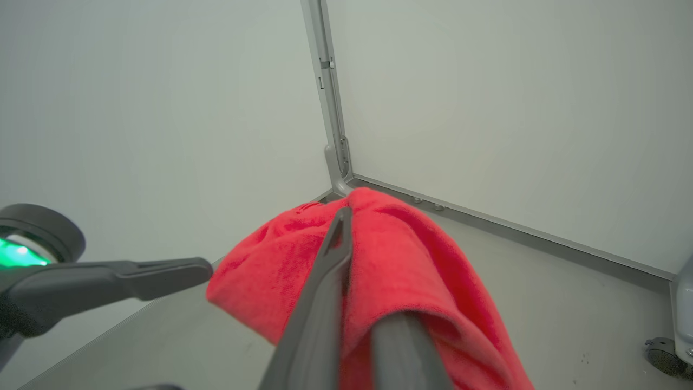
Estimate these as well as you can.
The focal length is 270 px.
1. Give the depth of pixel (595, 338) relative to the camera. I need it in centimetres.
About 52.6cm
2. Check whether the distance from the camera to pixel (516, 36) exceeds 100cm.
No
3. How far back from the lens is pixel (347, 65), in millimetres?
About 861mm
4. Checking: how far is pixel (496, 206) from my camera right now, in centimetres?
About 74.4cm
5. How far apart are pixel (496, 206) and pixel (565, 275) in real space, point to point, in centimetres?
About 23.3cm
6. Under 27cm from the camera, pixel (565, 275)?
No
